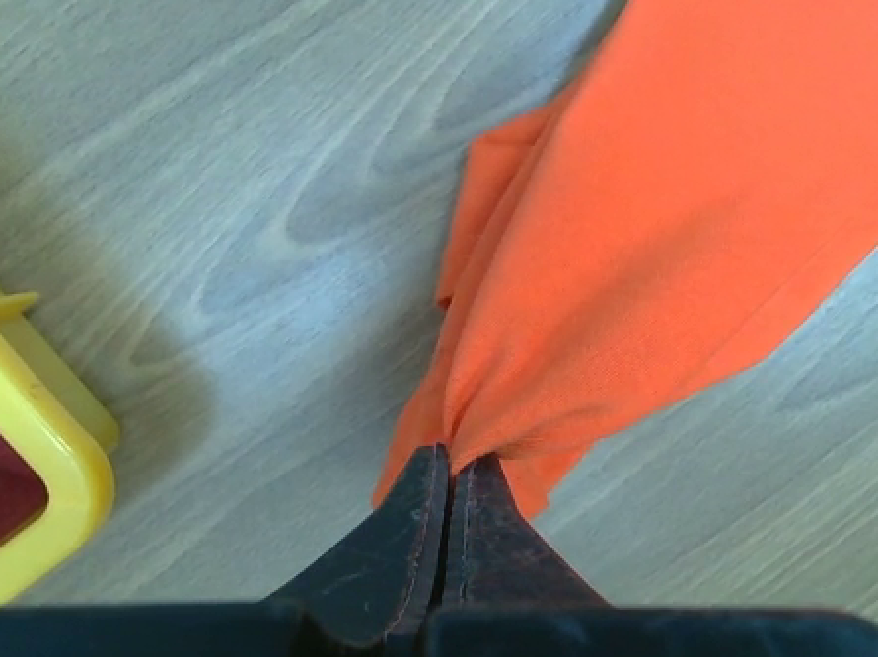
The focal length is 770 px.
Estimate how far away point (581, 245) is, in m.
0.243
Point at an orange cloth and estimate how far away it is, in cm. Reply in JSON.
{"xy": [813, 50], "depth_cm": 24.7}
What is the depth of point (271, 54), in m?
0.230
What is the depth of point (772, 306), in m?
0.263
